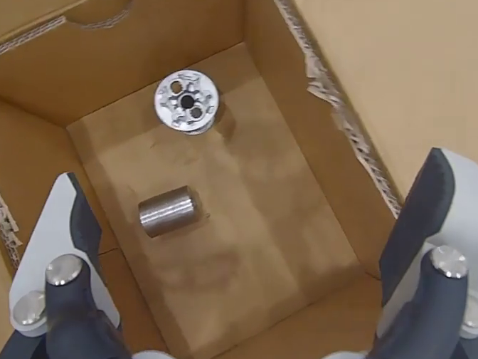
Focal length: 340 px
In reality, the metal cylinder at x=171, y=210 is 36 millimeters wide.
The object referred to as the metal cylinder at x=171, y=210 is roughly 55 millimeters long.
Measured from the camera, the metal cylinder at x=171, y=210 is 325 millimeters away.
